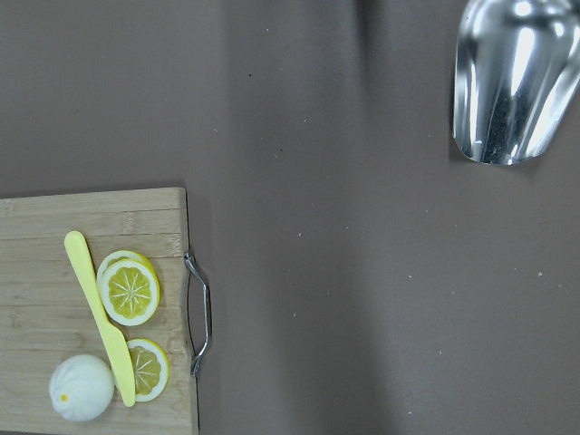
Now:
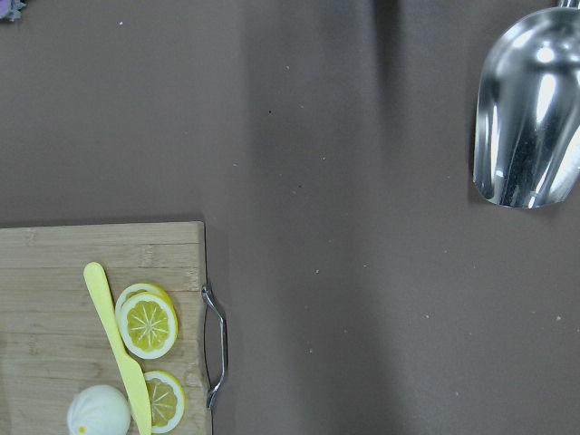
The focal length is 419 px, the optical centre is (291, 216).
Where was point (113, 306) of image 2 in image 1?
[95, 275]
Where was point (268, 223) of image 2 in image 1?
[250, 188]
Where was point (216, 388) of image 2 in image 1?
[200, 354]
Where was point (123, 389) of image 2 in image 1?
[106, 358]
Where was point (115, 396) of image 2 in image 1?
[98, 365]
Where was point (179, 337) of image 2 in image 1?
[162, 304]
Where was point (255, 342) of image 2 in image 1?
[238, 307]
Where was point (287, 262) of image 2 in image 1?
[270, 226]
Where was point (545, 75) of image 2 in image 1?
[522, 30]
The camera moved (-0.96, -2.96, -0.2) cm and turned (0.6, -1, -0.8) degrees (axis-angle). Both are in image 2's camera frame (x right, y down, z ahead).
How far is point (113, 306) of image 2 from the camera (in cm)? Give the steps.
In image 1: (95, 275)
Lens distortion: small
Without the rotation = (95, 275) rotated by (-0.6, 1, 0.8) degrees = (103, 276)
Disparity in y = 276 - 306 = -30 px
Pixels from centre = 276 - 216 = 60 px
Depth = (focal length × move down - pixels from centre × move ahead) / disparity = (419 × (-2.96) - 60 × (-0.2)) / (-30) = (-1240.24 - (-12)) / (-30) = -1228.24 / (-30) = 40.9 cm
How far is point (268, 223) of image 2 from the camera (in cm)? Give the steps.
In image 1: (250, 188)
Lens distortion: small
Without the rotation = (250, 188) rotated by (-0.6, 1, 0.8) degrees = (258, 192)
Disparity in y = 192 - 223 = -31 px
Pixels from centre = 192 - 216 = -24 px
Depth = (focal length × move down - pixels from centre × move ahead) / disparity = (419 × (-2.96) - (-24) × (-0.2)) / (-31) = (-1240.24 - 4.8) / (-31) = -1245.04 / (-31) = 40.2 cm
